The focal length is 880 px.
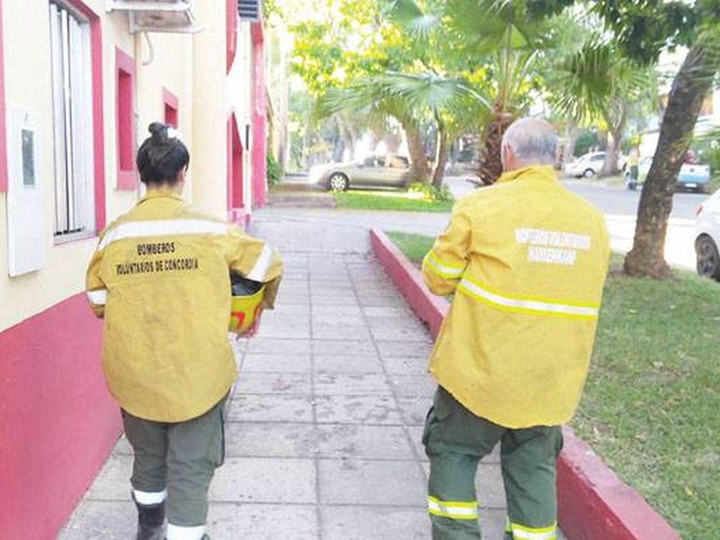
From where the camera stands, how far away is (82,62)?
167 inches

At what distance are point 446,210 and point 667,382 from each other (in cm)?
1515

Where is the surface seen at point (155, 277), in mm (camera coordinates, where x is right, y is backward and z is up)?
(-699, -2974, -27)

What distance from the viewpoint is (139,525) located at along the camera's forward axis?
3481mm

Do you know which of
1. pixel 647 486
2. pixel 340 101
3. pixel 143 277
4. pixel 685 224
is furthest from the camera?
pixel 685 224

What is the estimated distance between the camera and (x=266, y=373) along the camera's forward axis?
6400mm

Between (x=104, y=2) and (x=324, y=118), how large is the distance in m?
10.5

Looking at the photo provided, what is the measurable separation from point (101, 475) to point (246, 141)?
43.1 ft

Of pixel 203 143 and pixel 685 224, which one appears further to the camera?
pixel 685 224

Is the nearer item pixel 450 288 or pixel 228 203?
pixel 450 288

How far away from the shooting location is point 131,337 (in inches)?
119

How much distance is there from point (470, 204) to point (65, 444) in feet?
6.72

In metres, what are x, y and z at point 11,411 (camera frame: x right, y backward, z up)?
(-1.22, -3.04, -0.50)

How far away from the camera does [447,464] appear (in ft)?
10.2

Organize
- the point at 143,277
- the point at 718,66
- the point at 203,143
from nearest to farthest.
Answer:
the point at 143,277 → the point at 718,66 → the point at 203,143

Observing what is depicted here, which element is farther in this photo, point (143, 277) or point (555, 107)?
point (555, 107)

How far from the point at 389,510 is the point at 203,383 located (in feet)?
4.82

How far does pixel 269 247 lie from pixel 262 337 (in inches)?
175

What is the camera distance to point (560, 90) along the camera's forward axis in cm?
1011

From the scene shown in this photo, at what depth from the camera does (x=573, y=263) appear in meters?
2.94

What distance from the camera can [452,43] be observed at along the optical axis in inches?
399

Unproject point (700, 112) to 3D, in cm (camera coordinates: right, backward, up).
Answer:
(376, -981, 173)

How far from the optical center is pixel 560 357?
2973mm
